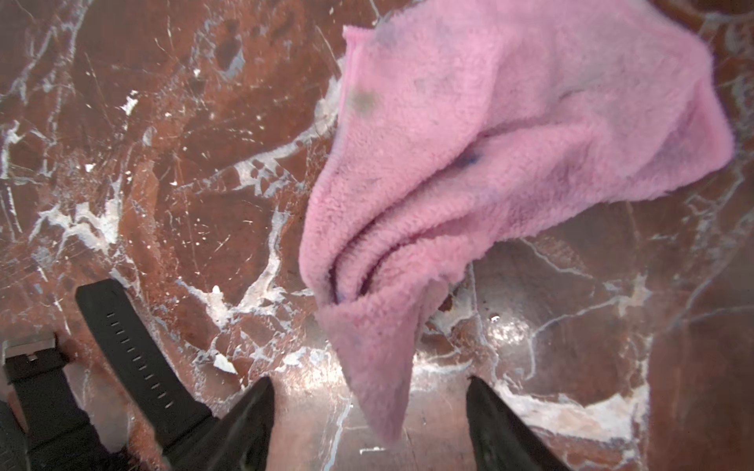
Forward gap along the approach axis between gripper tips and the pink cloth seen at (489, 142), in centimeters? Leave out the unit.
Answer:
4.0
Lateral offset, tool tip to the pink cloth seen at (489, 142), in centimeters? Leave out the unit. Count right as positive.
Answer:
4.4
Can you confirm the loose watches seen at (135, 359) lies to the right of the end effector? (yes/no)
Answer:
no
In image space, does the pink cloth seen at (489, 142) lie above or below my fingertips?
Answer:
above
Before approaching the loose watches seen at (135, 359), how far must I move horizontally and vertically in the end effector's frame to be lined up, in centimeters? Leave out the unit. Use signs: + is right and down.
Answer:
-13.8, 4.2
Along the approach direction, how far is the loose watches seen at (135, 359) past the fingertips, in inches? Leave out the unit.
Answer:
1.8
